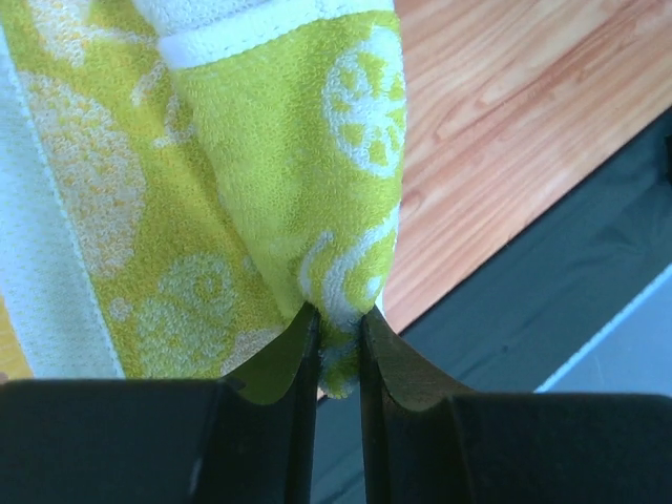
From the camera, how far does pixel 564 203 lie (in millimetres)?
216

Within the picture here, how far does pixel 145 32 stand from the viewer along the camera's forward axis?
0.109 metres

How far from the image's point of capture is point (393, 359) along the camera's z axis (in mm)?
90

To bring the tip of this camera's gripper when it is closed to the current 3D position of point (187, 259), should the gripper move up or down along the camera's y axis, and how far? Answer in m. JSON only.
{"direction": "up", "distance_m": 0.019}

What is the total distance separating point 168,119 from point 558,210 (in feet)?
0.631

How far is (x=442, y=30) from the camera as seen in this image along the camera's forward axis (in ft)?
0.497

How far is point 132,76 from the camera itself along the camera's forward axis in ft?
0.369

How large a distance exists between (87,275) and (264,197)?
6.2 cm

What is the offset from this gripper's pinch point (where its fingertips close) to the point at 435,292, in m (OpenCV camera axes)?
(0.046, -0.002, 0.052)

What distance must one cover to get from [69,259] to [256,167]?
0.214 feet

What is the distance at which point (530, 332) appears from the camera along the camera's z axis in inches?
9.56

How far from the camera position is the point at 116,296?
13.0 centimetres

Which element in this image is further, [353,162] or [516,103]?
[516,103]

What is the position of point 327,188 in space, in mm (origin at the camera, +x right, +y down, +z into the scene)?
(-4, -19, 115)

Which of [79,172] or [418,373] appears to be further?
[79,172]

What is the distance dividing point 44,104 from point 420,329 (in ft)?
0.558

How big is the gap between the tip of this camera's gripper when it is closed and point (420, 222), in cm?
5.9

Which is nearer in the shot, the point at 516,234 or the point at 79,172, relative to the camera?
the point at 79,172

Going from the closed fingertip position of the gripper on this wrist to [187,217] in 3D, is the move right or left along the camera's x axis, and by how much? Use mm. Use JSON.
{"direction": "left", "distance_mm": 48}

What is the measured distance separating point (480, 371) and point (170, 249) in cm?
18.4

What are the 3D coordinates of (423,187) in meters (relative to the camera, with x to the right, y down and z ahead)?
(0.034, -0.029, 0.174)

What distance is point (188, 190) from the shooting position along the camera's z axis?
0.417 ft

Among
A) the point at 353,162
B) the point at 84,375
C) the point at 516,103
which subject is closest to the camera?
the point at 353,162

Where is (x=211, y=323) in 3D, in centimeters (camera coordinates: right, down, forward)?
(-4.5, 2.4, 14.0)

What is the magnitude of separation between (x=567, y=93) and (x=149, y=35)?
178 millimetres

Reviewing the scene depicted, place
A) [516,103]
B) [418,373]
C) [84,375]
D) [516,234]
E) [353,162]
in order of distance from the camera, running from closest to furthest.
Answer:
[418,373] → [353,162] → [84,375] → [516,103] → [516,234]

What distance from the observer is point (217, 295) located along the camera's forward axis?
0.139 metres
